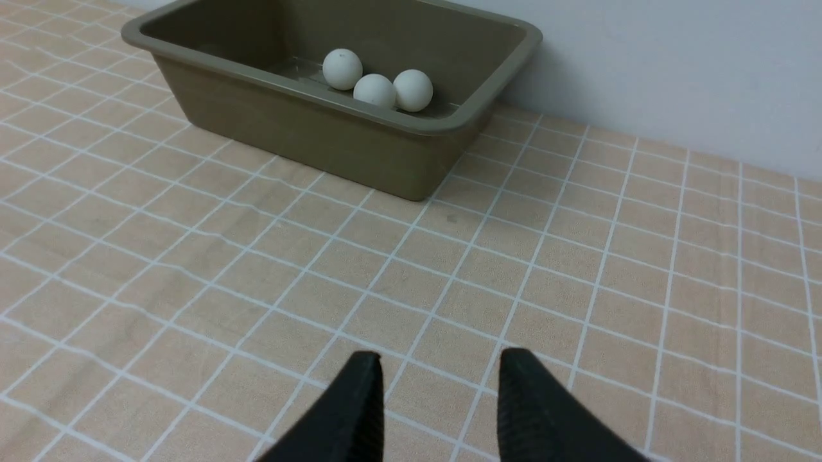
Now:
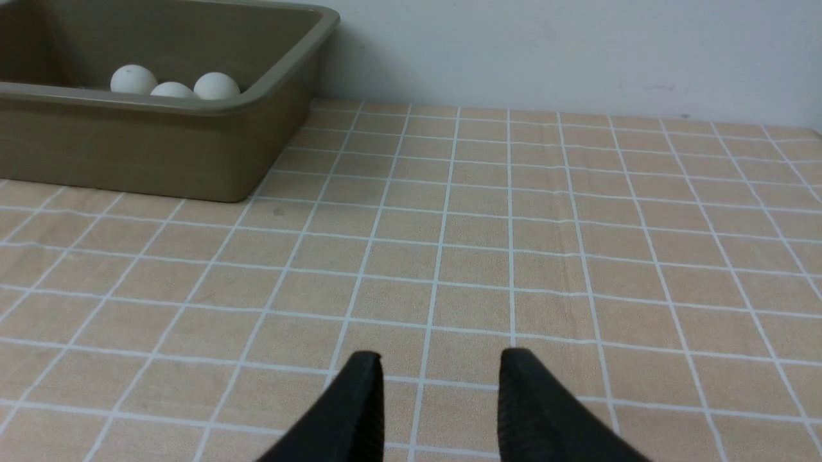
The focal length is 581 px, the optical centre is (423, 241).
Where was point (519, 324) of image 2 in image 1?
[662, 388]
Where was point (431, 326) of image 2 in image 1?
[577, 367]
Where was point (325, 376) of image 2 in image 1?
[475, 390]
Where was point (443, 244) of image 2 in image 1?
[599, 285]
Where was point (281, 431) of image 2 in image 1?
[434, 431]
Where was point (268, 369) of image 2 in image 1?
[428, 371]
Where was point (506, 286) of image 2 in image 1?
[655, 345]
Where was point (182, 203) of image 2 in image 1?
[371, 192]
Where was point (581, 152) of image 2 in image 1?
[758, 213]
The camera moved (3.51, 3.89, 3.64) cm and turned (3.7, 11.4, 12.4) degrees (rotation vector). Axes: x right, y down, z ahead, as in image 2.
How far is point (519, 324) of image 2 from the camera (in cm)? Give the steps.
In image 1: (662, 388)
Lens distortion: small
Without the rotation = (662, 388) rotated by (-3.7, -11.4, -12.4) degrees = (567, 377)
Shift in y = 377 − 324 = 53 px
Pixels from centre = 377 − 241 = 136 px
Depth = (focal length × move down − pixels from centre × move ahead) ÷ shift = (581 × 3.89 − 136 × 3.64) ÷ 53 = (2260.09 − 495.04) ÷ 53 = 1765.05 ÷ 53 = 33.3 cm
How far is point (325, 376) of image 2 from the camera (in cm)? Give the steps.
In image 1: (475, 390)
Lens distortion: small
Without the rotation = (475, 390) rotated by (-3.7, -11.4, -12.4) degrees = (395, 428)
Shift in x = 395 − 325 = 70 px
Pixels from centre = 395 − 423 = -28 px
Depth = (focal length × move right − pixels from centre × move ahead) ÷ shift = (581 × 3.51 − (-28) × 3.64) ÷ 70 = (2039.31 − (-101.92)) ÷ 70 = 2141.23 ÷ 70 = 30.6 cm
